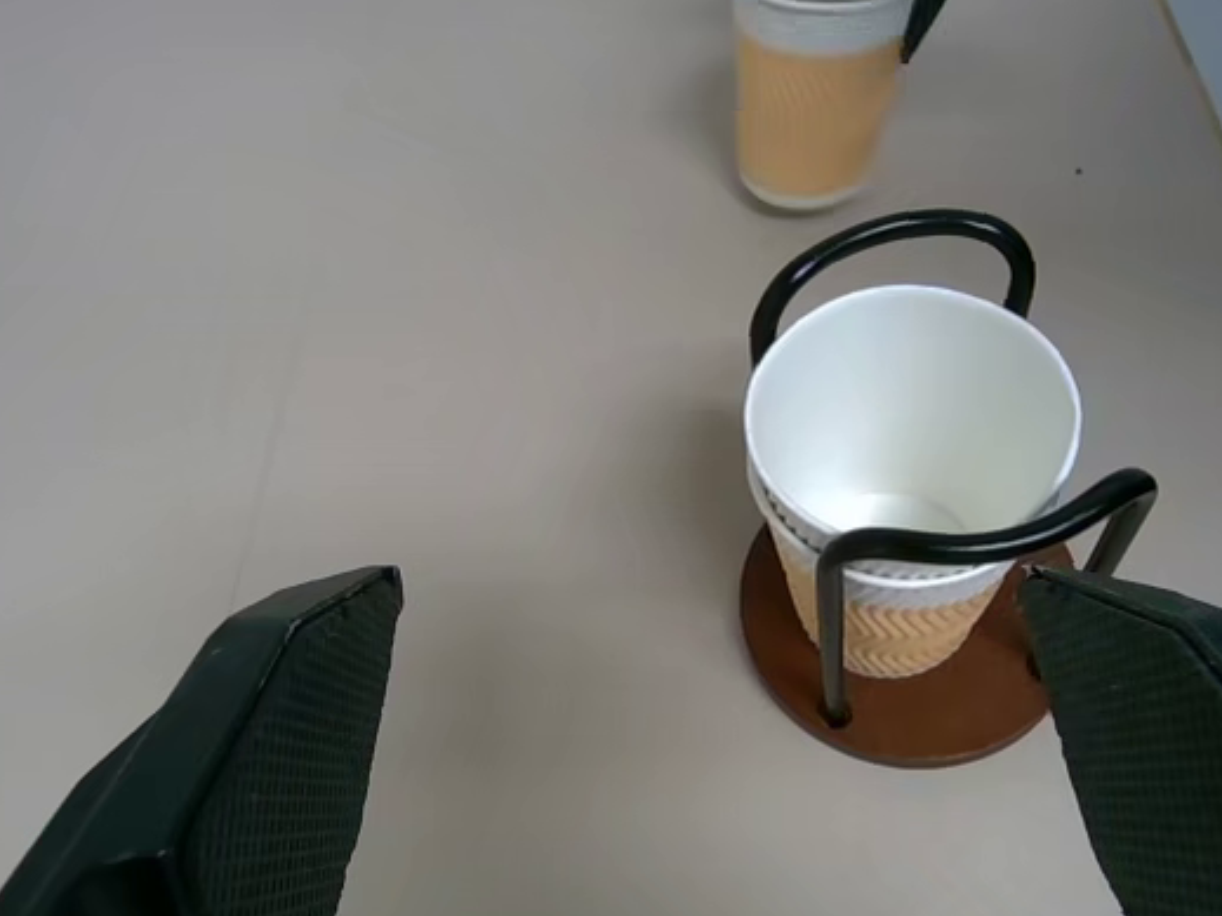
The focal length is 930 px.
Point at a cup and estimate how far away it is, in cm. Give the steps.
Position in the image: (820, 41)
Endpoints: (738, 84), (895, 84)
Size in pixels = 895 - 738 = 157 px
Physical size ≈ 5.8 cm
Depth = focal length * physical size / size in pixels = 930 * 5.8 / 157 = 34.4 cm
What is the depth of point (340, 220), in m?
0.440
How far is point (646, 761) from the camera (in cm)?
29.2
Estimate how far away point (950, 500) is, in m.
0.269
